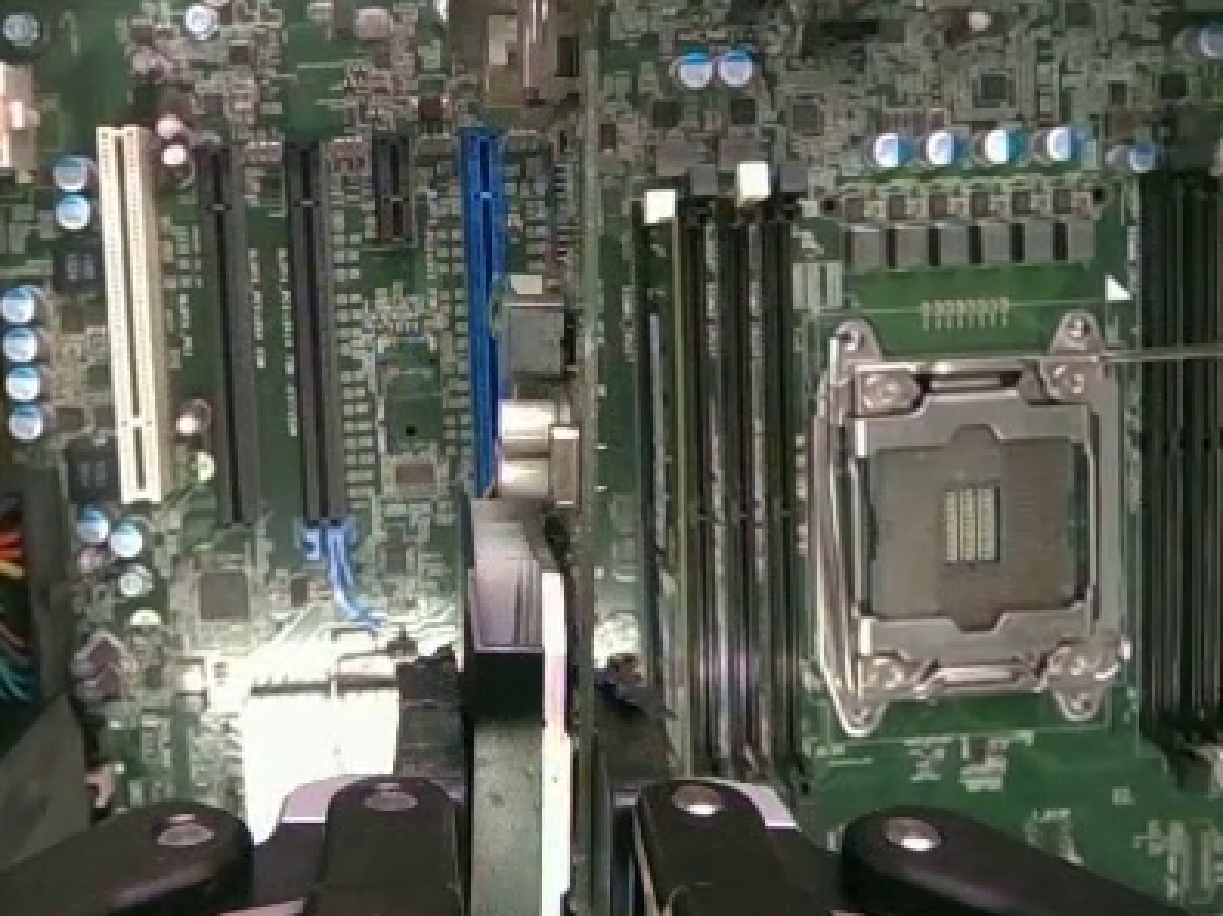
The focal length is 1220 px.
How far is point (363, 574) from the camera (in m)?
0.29
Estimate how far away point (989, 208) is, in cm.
29.2
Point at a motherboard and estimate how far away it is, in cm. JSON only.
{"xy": [924, 205], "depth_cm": 29.1}
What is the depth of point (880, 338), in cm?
29.3
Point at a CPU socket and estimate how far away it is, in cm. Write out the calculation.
Location: (967, 475)
Edges: (961, 358), (973, 695)
Size in the image = sqrt((973 - 961)^2 + (695 - 358)^2) = 337 px
Real size ≈ 8.3 cm
Distance = focal length * real size / size in the image = 1220 * 8.3 / 337 = 30.0 cm
